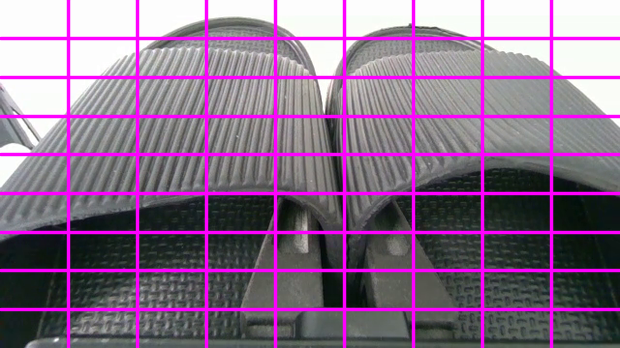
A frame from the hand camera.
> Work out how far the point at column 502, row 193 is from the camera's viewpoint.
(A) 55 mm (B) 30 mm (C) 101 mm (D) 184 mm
C
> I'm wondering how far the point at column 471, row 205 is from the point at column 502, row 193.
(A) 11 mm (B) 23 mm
A
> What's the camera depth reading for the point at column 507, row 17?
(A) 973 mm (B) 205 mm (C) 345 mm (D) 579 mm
C
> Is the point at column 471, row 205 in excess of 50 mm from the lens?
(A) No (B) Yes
B
